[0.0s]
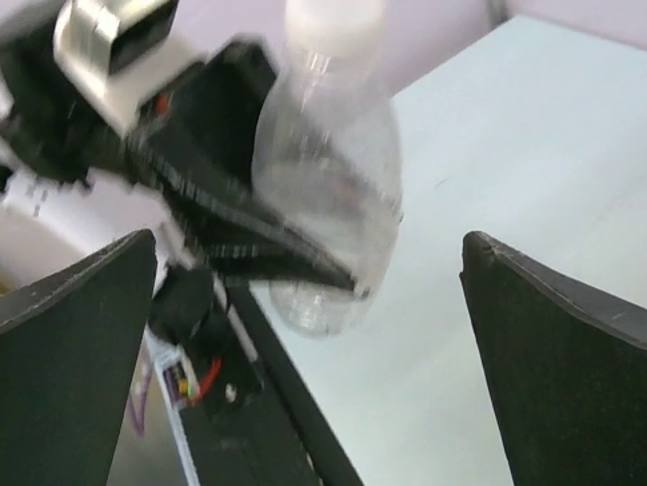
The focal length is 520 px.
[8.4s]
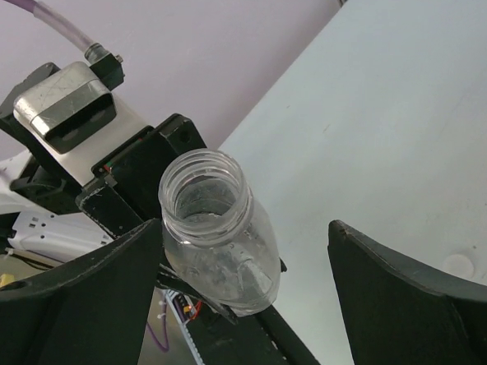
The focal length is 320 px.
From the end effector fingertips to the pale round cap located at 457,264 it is 37.6 cm.
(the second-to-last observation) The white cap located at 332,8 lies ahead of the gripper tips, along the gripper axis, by 6.3 cm.
